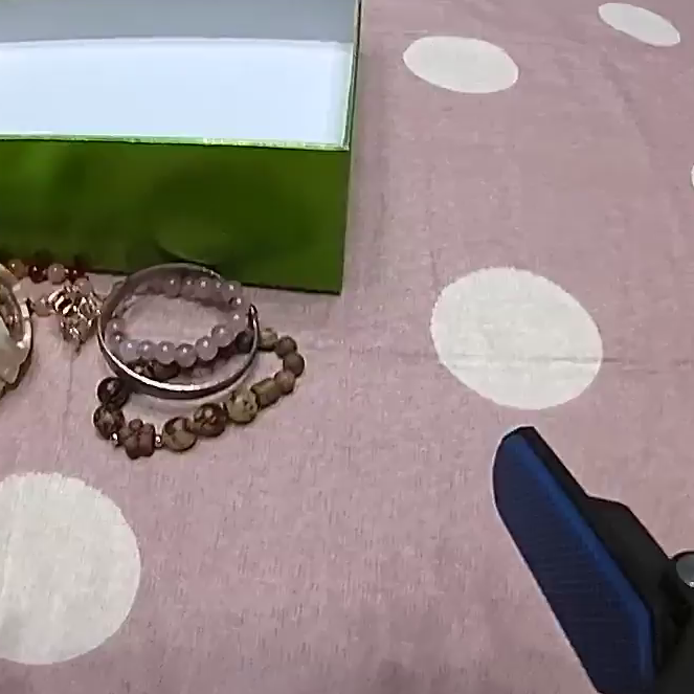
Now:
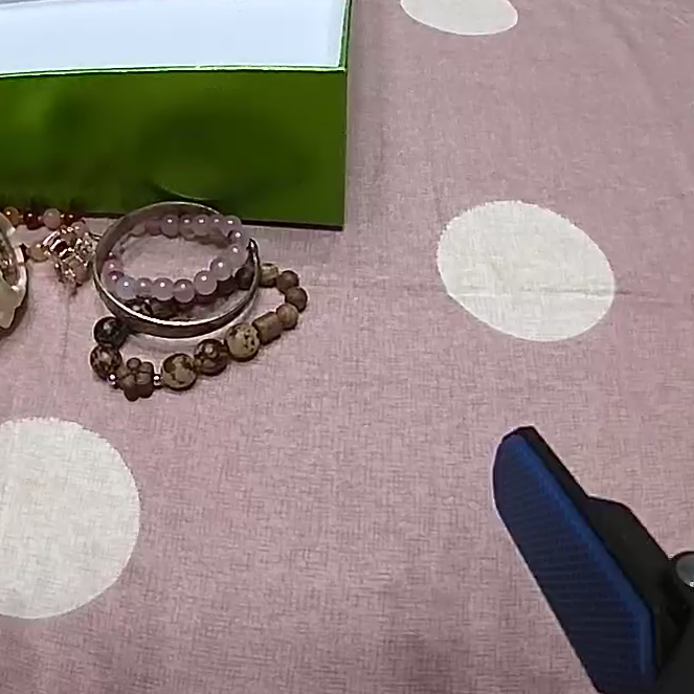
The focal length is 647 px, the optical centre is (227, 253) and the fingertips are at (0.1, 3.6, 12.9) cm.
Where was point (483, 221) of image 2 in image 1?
[477, 288]
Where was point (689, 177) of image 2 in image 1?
[681, 241]
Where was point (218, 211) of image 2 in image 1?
[220, 275]
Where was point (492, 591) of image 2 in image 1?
[472, 650]
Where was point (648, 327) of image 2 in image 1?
[633, 393]
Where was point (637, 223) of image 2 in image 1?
[628, 289]
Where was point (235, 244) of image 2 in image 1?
[236, 310]
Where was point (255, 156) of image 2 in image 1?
[257, 217]
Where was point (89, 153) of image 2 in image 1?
[94, 209]
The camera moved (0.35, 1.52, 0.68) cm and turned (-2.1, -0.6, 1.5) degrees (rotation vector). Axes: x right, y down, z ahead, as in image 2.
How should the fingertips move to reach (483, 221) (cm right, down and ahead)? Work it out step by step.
Same point in image 1: (477, 288)
Lens distortion: too large to triangulate
Depth ≈ 24.8 cm
Right of the camera ≈ 10.4 cm
Down from the camera ≈ -1.3 cm
From the fingertips = (right, down, depth) − fingertips = (10.4, -1.3, 24.8) − (0.1, 3.6, 12.9) = (10.3, -4.9, 11.9) cm
Between the fingers? no
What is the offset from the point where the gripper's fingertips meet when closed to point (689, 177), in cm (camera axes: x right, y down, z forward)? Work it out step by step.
Same point in image 1: (681, 241)
Lens distortion: too large to triangulate
Depth ≈ 25.1 cm
Right of the camera ≈ 22.2 cm
Down from the camera ≈ -3.7 cm
From the fingertips = (right, down, depth) − fingertips = (22.2, -3.7, 25.1) − (0.1, 3.6, 12.9) = (22.1, -7.3, 12.2) cm
Between the fingers? no
